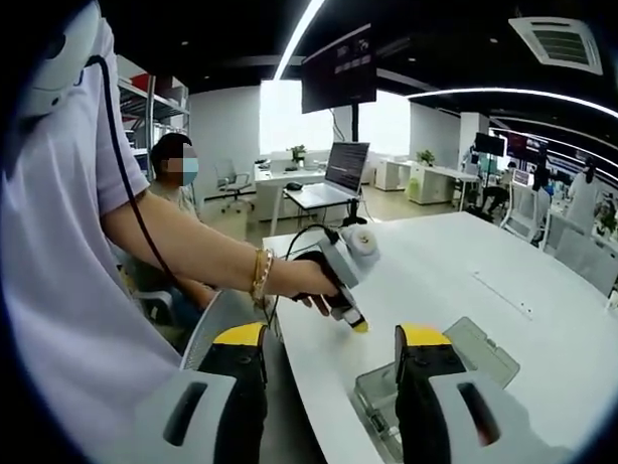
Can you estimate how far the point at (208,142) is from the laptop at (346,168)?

About 434 cm.

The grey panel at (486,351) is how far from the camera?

About 21 cm.

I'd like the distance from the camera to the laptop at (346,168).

About 98 cm.

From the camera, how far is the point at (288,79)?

About 391 cm.

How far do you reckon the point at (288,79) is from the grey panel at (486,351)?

About 528 cm.

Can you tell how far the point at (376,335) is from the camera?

About 37 cm.

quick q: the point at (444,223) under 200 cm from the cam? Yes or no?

Yes.

